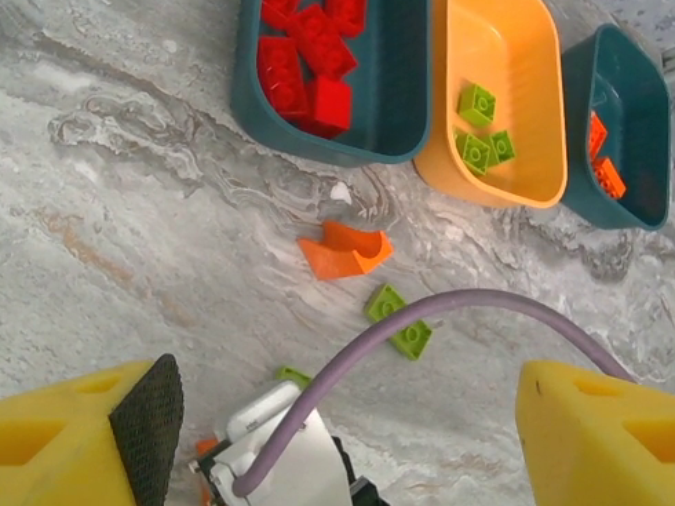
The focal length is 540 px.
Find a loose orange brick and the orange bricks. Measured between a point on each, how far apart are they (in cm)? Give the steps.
Loose orange brick: pixel (345, 251), depth ≈ 39.6 cm
Orange bricks: pixel (605, 164), depth ≈ 64.3 cm
Offset across the image ≈ 32.3 cm
Depth offset = 64.3 - 39.6 = 24.7 cm
Total distance = √(offset across the image² + depth offset²) = √(32.3² + 24.7²) = 40.7 cm
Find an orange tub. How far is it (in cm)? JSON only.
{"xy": [496, 21], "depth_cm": 60.9}
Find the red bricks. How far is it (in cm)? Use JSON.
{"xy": [310, 35], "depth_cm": 45.3}
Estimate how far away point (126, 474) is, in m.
0.07
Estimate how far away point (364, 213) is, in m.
0.47
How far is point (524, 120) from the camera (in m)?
0.58
